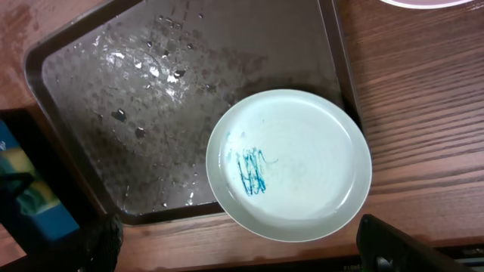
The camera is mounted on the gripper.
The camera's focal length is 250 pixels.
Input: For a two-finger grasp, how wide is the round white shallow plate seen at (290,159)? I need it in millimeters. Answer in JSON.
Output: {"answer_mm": 192}
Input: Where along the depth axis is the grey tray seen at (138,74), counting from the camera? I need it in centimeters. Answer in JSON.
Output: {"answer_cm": 31}
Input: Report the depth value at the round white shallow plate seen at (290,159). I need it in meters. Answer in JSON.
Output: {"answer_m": 0.30}
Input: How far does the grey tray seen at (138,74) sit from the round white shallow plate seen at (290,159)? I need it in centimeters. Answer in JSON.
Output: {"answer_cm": 22}
